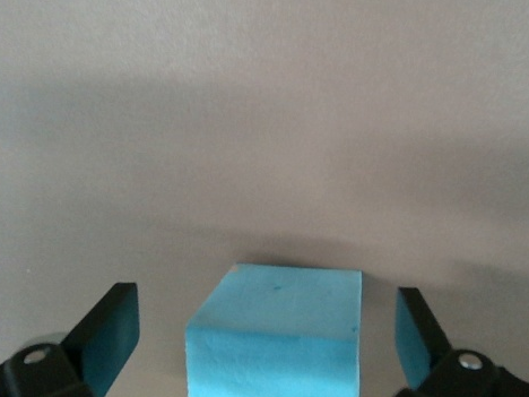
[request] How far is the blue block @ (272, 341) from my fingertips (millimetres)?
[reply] I estimate 16 mm.
